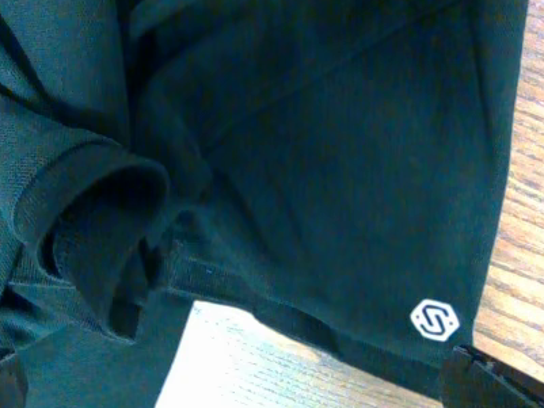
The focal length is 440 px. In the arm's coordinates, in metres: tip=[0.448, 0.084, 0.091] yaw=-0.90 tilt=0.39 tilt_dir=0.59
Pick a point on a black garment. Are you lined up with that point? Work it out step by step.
Black garment: pixel (212, 136)
Going straight down, the gripper lands at: (225, 284)
Error right in the picture ≈ -0.006 m
Error up in the picture ≈ 0.061 m
Picture right, in the arm's axes = (cos(yaw), sin(yaw)) = (cos(-0.90), sin(-0.90)) = (0.622, -0.783)
Picture up, in the arm's axes = (-sin(yaw), cos(yaw)) = (0.783, 0.622)
Move = error right · picture right + error up · picture up = -0.006 · (0.622, -0.783) + 0.061 · (0.783, 0.622) = (0.044, 0.043) m
Target = tip + move = (0.448, 0.084) + (0.044, 0.043) = (0.492, 0.127) m
Distance to move = √(0.044² + 0.043²) = 0.062 m
Lined up (within 0.02 m)? 0.062 ≥ 0.02, so no
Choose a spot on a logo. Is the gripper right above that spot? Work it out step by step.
Logo: pixel (432, 316)
Going straight down, the gripper lands at: (225, 284)
Error right in the picture ≈ 0.088 m
Error up in the picture ≈ -0.014 m
Picture right, in the arm's axes = (cos(yaw), sin(yaw)) = (cos(-0.90), sin(-0.90)) = (0.622, -0.783)
Picture up, in the arm's axes = (-sin(yaw), cos(yaw)) = (0.783, 0.622)
Move = error right · picture right + error up · picture up = 0.088 · (0.622, -0.783) + (-0.014) · (0.783, 0.622) = (0.044, -0.078) m
Target = tip + move = (0.448, 0.084) + (0.044, -0.078) = (0.492, 0.006) m
Distance to move = √(0.044² + (-0.078)²) = 0.090 m
Lined up (within 0.02 m)? 0.090 ≥ 0.02, so no
